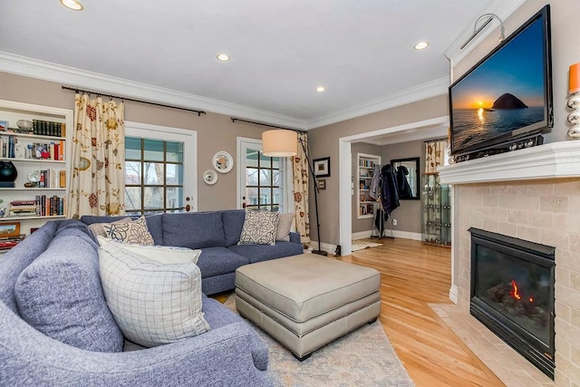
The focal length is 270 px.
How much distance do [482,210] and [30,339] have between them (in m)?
2.78

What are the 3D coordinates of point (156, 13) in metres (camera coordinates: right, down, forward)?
(-1.01, -1.36, 2.06)

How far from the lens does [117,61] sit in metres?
2.82

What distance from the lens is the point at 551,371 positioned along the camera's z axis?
1.57 m

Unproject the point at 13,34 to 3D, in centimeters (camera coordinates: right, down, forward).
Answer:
(-239, -137, 236)

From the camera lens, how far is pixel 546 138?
1.60m

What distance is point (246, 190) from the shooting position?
15.0 ft

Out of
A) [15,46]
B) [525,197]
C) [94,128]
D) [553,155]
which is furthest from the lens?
[94,128]

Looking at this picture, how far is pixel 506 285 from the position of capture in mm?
2047

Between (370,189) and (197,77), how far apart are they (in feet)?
15.0

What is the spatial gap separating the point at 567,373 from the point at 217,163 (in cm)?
400

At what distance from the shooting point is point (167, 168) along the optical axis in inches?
150

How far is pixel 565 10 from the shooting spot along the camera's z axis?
148 centimetres

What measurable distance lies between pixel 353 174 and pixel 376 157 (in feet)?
3.00

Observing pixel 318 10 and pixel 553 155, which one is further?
pixel 318 10

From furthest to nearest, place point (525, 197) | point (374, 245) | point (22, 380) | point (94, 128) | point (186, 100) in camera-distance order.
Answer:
point (374, 245), point (186, 100), point (94, 128), point (525, 197), point (22, 380)

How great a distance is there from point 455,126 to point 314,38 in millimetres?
1469

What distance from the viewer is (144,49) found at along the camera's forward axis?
102 inches

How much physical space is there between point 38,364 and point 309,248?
4.49m

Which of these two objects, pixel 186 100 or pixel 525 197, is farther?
pixel 186 100

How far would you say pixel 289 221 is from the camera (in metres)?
3.60

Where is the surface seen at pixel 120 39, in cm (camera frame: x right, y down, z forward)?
(-150, -136, 242)

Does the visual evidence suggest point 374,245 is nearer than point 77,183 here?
No
